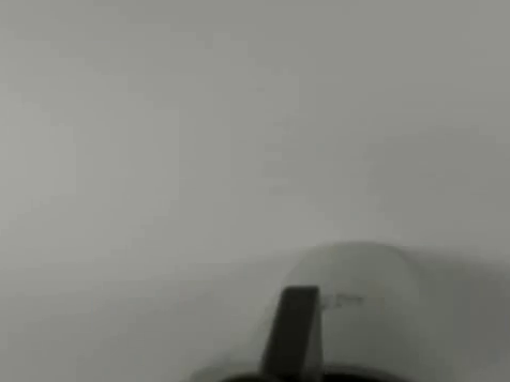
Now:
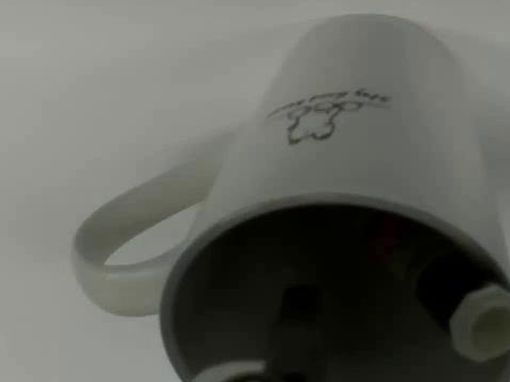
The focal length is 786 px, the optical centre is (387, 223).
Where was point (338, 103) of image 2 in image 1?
[322, 310]
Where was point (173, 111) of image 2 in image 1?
[188, 344]
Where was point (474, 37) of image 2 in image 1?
[439, 257]
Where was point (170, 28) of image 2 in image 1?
[186, 273]
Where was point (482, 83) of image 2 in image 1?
[452, 295]
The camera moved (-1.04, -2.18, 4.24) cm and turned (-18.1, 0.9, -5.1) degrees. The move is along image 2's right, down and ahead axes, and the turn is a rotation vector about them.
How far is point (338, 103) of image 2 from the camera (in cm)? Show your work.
Match in image 1: (322, 310)
Lens distortion: small
Without the rotation = (322, 310) rotated by (18.1, -0.9, 5.1) degrees = (312, 52)
Shift in y = 52 − 103 = -51 px
Pixels from centre = 52 − 223 = -171 px
Depth = (focal length × move down − pixels from centre × move ahead) ÷ shift = (786 × (-2.18) − (-171) × 4.24) ÷ (-51) = (-1713.48 − (-725.04)) ÷ (-51) = -988.44 ÷ (-51) = 19.4 cm
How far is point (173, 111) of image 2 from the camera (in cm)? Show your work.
Match in image 1: (188, 344)
Lens distortion: small
Without the rotation = (188, 344) rotated by (18.1, -0.9, 5.1) degrees = (175, 75)
Shift in y = 75 − 111 = -36 px
Pixels from centre = 75 − 223 = -148 px
Depth = (focal length × move down − pixels from centre × move ahead) ÷ shift = (786 × (-2.18) − (-148) × 4.24) ÷ (-36) = (-1713.48 − (-627.52)) ÷ (-36) = -1085.96 ÷ (-36) = 30.2 cm
